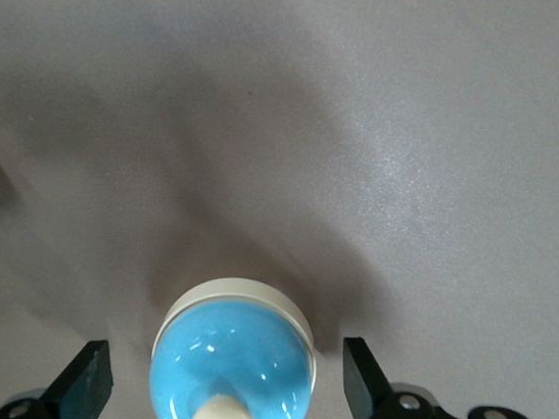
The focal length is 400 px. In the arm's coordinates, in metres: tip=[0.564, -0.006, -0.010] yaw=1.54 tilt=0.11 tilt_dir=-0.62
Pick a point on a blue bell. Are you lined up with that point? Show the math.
Blue bell: pixel (229, 364)
Where the gripper would land: (226, 345)
Error right in the picture ≈ 0.006 m
Error up in the picture ≈ 0.019 m, after correcting for the viewing angle (in raw pixels, the point is below the landing spot)
Picture right, in the arm's axes = (cos(yaw), sin(yaw)) = (cos(1.54), sin(1.54)) = (0.031, 1.000)
Picture up, in the arm's axes = (-sin(yaw), cos(yaw)) = (-1.000, 0.031)
Move = error right × picture right + error up × picture up = 0.006 × (0.031, 1.000) + 0.019 × (-1.000, 0.031) = (-0.019, 0.007) m
Target = tip + move = (0.564, -0.006) + (-0.019, 0.007) = (0.545, 0.001) m
Distance to move = √((-0.019)² + 0.007²) = 0.02025 m
Lined up (within 0.02 m)? 0.02025 ≥ 0.02, so no
